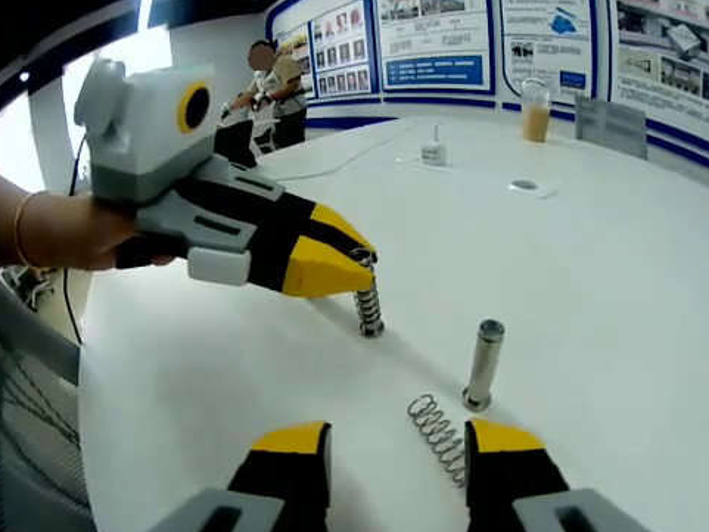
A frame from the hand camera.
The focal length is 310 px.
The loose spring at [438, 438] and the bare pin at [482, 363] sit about 4.8 centimeters from each other.
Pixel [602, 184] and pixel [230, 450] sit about 60.2 centimeters from each other.
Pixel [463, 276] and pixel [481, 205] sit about 15.2 centimeters from each other.
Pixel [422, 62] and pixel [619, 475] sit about 281.3 centimeters from each other.
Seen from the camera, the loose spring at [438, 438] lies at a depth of 13.6 centimeters.
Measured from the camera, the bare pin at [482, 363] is 12.4 centimeters away.
